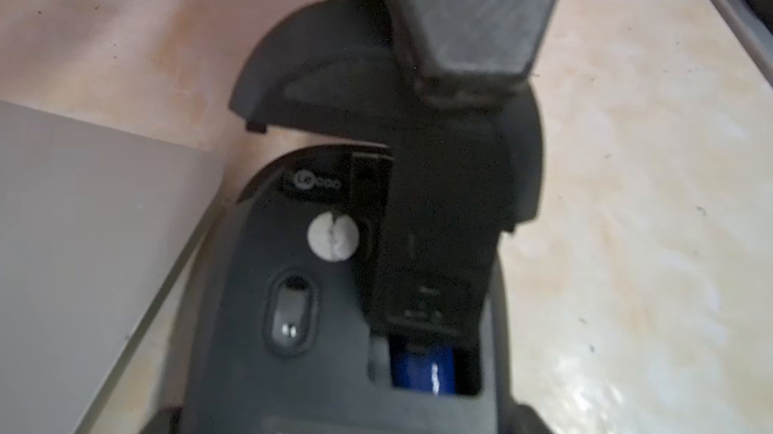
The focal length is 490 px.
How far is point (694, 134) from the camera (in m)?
0.17
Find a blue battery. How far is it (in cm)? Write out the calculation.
Position in the image: (420, 368)
Edges: (391, 372), (454, 370)
Size in pixels = sqrt((454 - 391)^2 + (372 - 370)^2) = 63 px
Real size: about 1.1 cm
Depth = focal length * real size / size in pixels = 490 * 1.1 / 63 = 8.6 cm
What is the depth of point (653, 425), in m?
0.10
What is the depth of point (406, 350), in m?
0.08
